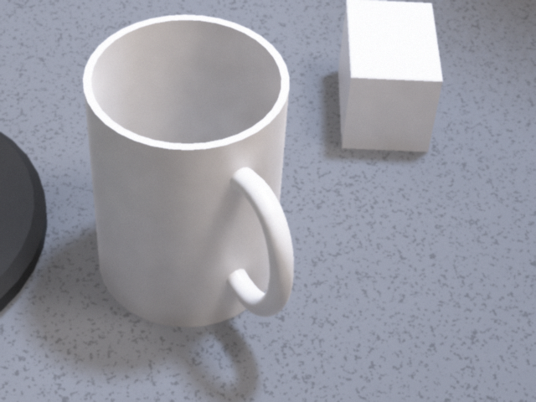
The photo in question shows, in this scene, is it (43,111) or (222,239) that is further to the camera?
(43,111)

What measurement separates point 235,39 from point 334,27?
7.50 inches

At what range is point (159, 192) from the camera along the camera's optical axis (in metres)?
0.460

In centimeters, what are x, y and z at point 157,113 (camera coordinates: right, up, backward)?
(-5.1, 4.0, -53.2)

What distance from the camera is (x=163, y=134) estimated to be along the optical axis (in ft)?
1.779

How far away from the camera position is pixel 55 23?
0.668 metres

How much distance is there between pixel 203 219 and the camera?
0.471 m

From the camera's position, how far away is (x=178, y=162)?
1.465 ft

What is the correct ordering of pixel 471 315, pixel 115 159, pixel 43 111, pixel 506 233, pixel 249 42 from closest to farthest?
pixel 115 159
pixel 249 42
pixel 471 315
pixel 506 233
pixel 43 111

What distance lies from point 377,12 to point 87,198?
17.9cm

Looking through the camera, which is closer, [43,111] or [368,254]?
[368,254]

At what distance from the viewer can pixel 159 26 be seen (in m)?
0.496

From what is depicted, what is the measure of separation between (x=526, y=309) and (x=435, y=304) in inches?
1.68

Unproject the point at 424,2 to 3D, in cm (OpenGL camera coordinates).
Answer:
(9.4, 12.0, -69.9)

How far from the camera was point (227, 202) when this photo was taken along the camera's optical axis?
1.537 feet

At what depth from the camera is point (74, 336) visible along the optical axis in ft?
1.691

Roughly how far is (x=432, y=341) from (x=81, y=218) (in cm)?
17.9
